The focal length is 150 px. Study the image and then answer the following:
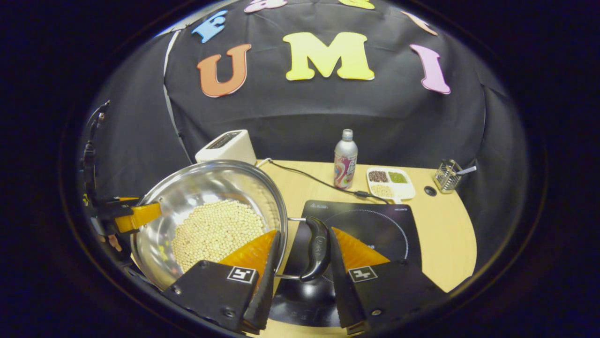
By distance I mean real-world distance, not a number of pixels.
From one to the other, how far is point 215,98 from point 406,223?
2.811ft

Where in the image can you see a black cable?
[309,177]

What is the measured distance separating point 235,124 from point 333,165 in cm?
49.2

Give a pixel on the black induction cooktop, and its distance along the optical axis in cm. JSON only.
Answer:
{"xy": [375, 225], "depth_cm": 28.4}

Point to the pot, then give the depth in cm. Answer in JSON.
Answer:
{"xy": [206, 188], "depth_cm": 25.7}

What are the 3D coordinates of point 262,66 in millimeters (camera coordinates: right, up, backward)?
(-164, 511, -470)

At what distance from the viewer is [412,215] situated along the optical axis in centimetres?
28.2

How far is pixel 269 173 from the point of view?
0.576 m

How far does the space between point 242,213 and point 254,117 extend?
0.545m

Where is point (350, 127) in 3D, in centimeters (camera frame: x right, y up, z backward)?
(21.2, 21.9, -59.6)

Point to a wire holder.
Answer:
(447, 175)

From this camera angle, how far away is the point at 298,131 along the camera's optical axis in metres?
0.653

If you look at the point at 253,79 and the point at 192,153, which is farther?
the point at 192,153

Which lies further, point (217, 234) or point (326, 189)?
point (326, 189)

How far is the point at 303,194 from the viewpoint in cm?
46.3

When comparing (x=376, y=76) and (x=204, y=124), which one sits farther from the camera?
(x=204, y=124)

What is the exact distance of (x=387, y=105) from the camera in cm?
48.9

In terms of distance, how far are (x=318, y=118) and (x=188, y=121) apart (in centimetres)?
64.9

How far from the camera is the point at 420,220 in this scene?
11.74 inches

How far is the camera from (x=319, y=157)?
71.5 cm

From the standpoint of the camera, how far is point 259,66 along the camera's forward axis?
470 mm

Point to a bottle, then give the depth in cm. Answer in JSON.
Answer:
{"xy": [345, 159], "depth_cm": 39.8}
